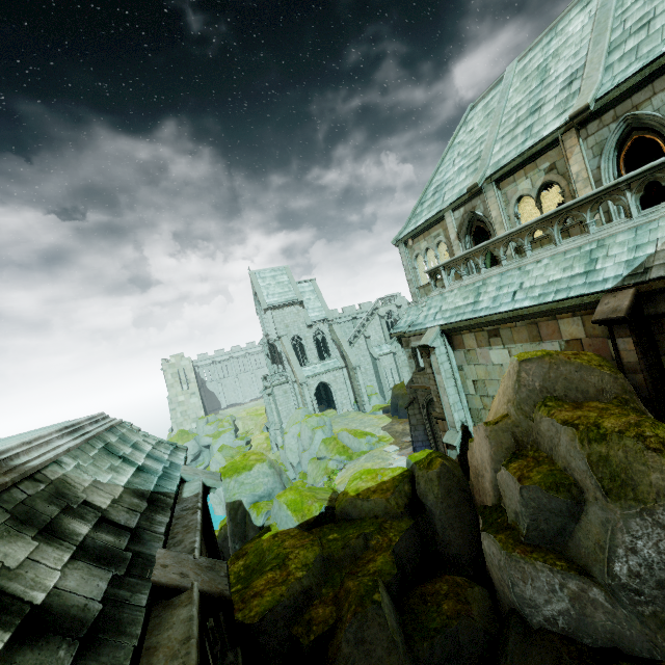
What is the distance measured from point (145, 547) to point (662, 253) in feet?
35.9

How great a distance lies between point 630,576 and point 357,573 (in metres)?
5.50

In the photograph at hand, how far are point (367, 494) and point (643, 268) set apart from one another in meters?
9.48

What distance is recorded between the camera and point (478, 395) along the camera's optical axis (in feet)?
43.7

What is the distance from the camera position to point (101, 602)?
8.96 feet

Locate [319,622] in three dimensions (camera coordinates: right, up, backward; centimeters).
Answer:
(-28, -633, -724)

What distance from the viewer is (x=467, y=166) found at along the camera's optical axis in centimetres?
1666

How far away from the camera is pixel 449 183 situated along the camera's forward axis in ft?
58.2

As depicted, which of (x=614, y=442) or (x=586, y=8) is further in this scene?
(x=586, y=8)

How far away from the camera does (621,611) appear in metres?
5.71

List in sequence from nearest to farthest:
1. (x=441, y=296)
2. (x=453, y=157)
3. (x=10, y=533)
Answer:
1. (x=10, y=533)
2. (x=441, y=296)
3. (x=453, y=157)

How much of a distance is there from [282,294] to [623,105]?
121ft

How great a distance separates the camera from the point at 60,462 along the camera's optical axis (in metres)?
4.33

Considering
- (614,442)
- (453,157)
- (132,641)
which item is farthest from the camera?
(453,157)

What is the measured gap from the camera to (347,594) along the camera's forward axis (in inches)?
293

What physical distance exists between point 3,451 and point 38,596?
7.00ft

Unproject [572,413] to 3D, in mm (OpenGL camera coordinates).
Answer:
(5110, -1718, -7094)

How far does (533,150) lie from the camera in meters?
12.2

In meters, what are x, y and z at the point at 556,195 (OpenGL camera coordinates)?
(16.20, 9.89, -24.06)

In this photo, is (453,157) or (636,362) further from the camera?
(453,157)

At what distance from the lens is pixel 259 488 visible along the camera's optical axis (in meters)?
13.7

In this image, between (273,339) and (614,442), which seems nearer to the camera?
(614,442)

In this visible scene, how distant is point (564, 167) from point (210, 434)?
2278 inches
